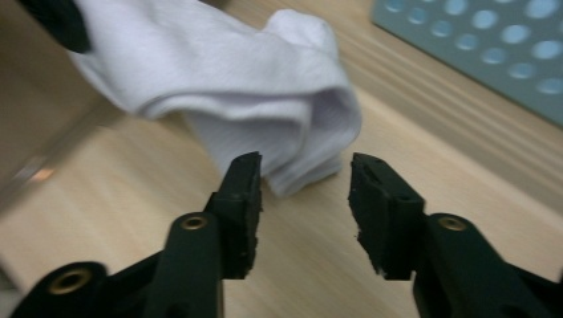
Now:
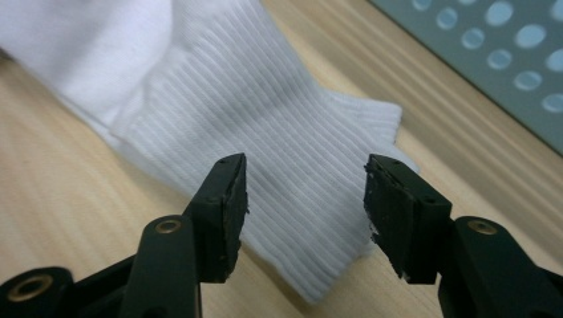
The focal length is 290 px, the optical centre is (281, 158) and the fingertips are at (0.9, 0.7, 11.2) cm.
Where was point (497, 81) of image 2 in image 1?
[495, 74]
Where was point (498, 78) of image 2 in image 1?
[495, 71]
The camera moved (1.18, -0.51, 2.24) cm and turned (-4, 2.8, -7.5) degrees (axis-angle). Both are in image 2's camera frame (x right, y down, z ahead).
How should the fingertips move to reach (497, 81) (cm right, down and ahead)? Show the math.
In image 1: (495, 74)
Lens distortion: small
With the camera's turn undone = (495, 74) rotated by (4, -2.8, 7.5) degrees = (488, 83)
Shift in x = 488 - 497 = -9 px, too small to triangulate
Depth: about 13.8 cm
Right of the camera = (x - centre x) * depth / focal length = (497 - 281) * 13.8 / 290 = 10.3 cm
Down from the camera = (y - centre y) * depth / focal length = (81 - 158) * 13.8 / 290 = -3.7 cm
Offset = (right, down, depth) - fingertips = (10.3, -3.7, 13.8) - (0.9, 0.7, 11.2) = (9.4, -4.4, 2.6) cm
Between the fingers? no
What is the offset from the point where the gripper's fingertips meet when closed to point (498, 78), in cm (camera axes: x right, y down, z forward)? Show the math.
In image 1: (495, 71)
Lens distortion: small, but there's too little parallax to triangulate reliably
Depth: about 13.6 cm
Right of the camera = (x - centre x) * depth / focal length = (498 - 281) * 13.6 / 290 = 10.2 cm
Down from the camera = (y - centre y) * depth / focal length = (78 - 158) * 13.6 / 290 = -3.8 cm
Offset = (right, down, depth) - fingertips = (10.2, -3.8, 13.6) - (0.9, 0.7, 11.2) = (9.3, -4.5, 2.4) cm
Between the fingers? no
